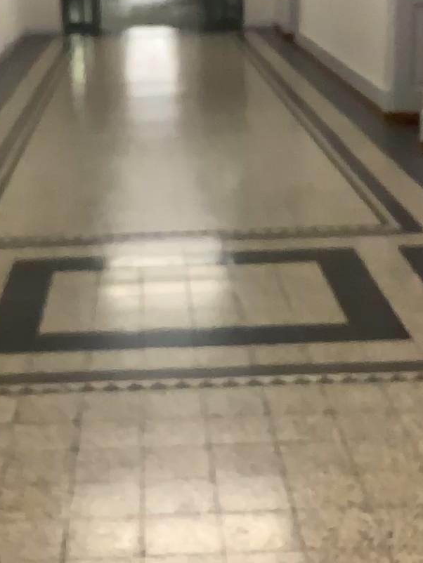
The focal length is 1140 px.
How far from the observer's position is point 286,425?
3585 mm

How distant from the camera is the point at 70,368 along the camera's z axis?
4067 millimetres

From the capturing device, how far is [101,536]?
296 centimetres

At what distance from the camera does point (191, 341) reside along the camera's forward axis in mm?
4281

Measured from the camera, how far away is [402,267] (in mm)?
4997
